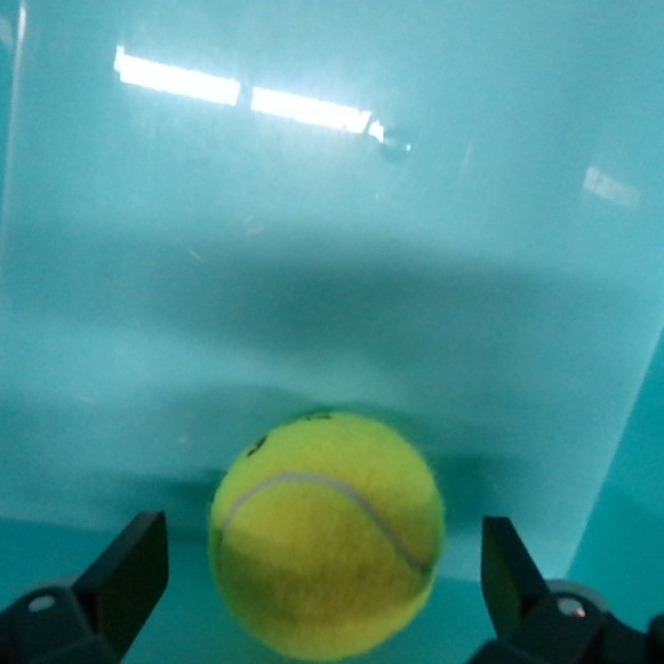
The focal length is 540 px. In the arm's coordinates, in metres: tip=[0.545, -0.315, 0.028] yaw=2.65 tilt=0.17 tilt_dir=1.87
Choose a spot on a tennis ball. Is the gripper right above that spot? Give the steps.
Tennis ball: at (328, 533)
Spot straight below the gripper: (329, 529)
Error right in the picture ≈ -0.001 m
Error up in the picture ≈ 0.010 m
Picture right, in the arm's axes = (cos(yaw), sin(yaw)) = (cos(2.65), sin(2.65)) = (-0.882, 0.472)
Picture up, in the arm's axes = (-sin(yaw), cos(yaw)) = (-0.472, -0.882)
Move = error right * picture right + error up * picture up = -0.001 * (-0.882, 0.472) + 0.010 * (-0.472, -0.882) = (-0.004, -0.009) m
New position = tip + move = (0.545, -0.315) + (-0.004, -0.009) = (0.541, -0.324) m
Length of the move = sqrt((-0.004)^2 + (-0.009)^2) = 0.010 m
Lined up (within 0.02 m)? 0.010 < 0.02, so yes
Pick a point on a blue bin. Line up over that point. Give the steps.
Blue bin: at (334, 209)
Spot straight below the gripper: (329, 529)
Error right in the picture ≈ 0.006 m
Error up in the picture ≈ 0.095 m
Picture right, in the arm's axes = (cos(yaw), sin(yaw)) = (cos(2.65), sin(2.65)) = (-0.882, 0.472)
Picture up, in the arm's axes = (-sin(yaw), cos(yaw)) = (-0.472, -0.882)
Move = error right * picture right + error up * picture up = 0.006 * (-0.882, 0.472) + 0.095 * (-0.472, -0.882) = (-0.050, -0.081) m
New position = tip + move = (0.545, -0.315) + (-0.050, -0.081) = (0.495, -0.396) m
Length of the move = sqrt((-0.050)^2 + (-0.081)^2) = 0.095 m
Already lined up (within 0.02 m)? 0.095 >= 0.02, so no
